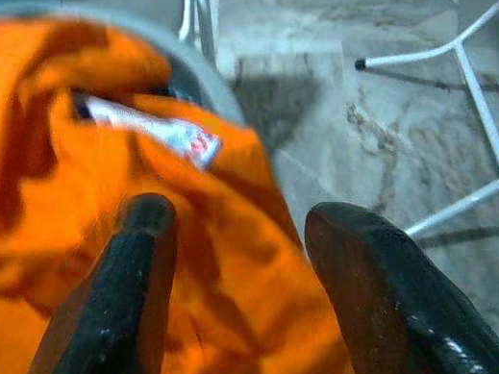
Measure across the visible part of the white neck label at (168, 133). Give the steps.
Actual size ≈ 5.4 cm
Endpoints: (82, 95), (216, 154)
Size in the image = sqrt((216 - 82)^2 + (154 - 95)^2) = 146 px
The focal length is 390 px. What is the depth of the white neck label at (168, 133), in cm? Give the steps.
Distance = focal length * actual size / size in the image = 390 * 5.4 / 146 = 14.4 cm
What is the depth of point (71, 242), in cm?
11.8
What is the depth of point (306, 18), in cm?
122.4
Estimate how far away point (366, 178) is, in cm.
90.4
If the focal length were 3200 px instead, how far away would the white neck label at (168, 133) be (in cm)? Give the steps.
Distance = focal length * actual size / size in the image = 3200 * 5.4 / 146 = 118.4 cm
